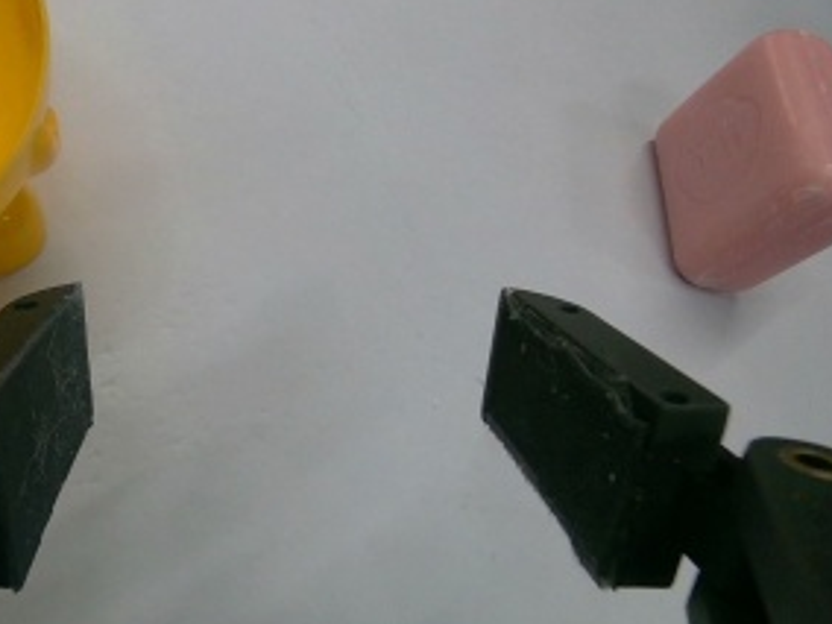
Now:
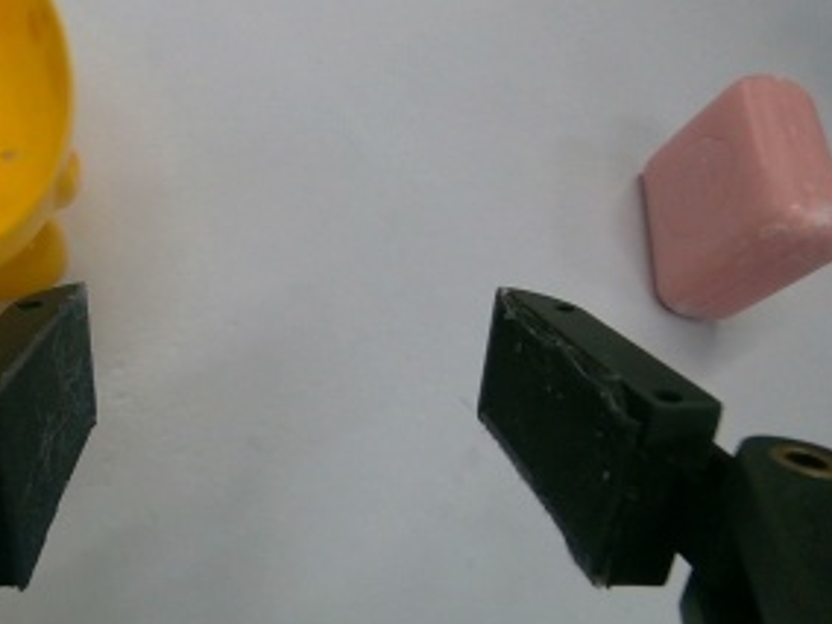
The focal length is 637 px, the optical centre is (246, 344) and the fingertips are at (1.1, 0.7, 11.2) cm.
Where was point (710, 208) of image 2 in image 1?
[733, 172]
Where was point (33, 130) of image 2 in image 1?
[5, 88]
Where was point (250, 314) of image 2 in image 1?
[249, 293]
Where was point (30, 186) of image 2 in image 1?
[2, 148]
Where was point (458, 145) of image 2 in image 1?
[462, 110]
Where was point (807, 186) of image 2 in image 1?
out of view
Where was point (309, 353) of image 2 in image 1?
[313, 333]
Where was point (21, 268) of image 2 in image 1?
out of view
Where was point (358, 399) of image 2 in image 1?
[367, 382]
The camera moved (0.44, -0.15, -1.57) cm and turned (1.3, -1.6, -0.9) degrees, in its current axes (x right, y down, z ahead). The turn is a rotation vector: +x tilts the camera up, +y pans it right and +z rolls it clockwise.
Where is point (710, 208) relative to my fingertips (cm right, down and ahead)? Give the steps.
Match in image 1: (733, 172)
Lens distortion: small
Without the rotation = (733, 172) rotated by (-1.3, 1.6, 0.9) degrees = (761, 192)
Shift in x = 761 − 710 = 51 px
Pixels from centre = 761 − 246 = 515 px
Depth = (focal length × move right − pixels from centre × move ahead) ÷ shift = (637 × 0.44 − 515 × (-1.57)) ÷ 51 = (280.28 − (-808.55)) ÷ 51 = 1088.83 ÷ 51 = 21.3 cm
Right of the camera ≈ 15.7 cm
Down from the camera ≈ -4.6 cm
From the fingertips = (right, down, depth) − fingertips = (15.7, -4.6, 21.3) − (1.1, 0.7, 11.2) = (14.6, -5.3, 10.1) cm
Between the fingers? no
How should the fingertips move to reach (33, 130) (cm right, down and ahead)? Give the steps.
Match in image 1: (5, 88)
Lens distortion: small
Without the rotation = (5, 88) rotated by (-1.3, 1.6, 0.9) degrees = (31, 104)
Shift in y = 104 − 130 = -26 px
Pixels from centre = 104 − 344 = -240 px
Depth = (focal length × move down − pixels from centre × move ahead) ÷ shift = (637 × (-0.15) − (-240) × (-1.57)) ÷ (-26) = (-95.55 − 376.8) ÷ (-26) = -472.35 ÷ (-26) = 18.2 cm
Right of the camera = (x − centre x) × depth ÷ focal length = (33 − 246) × 18.2 ÷ 637 = -6.1 cm
Down from the camera = (y − centre y) × depth ÷ focal length = (130 − 344) × 18.2 ÷ 637 = -6.1 cm
From the fingertips = (right, down, depth) − fingertips = (-6.1, -6.1, 18.2) − (1.1, 0.7, 11.2) = (-7.2, -6.8, 7.0) cm
Between the fingers? no
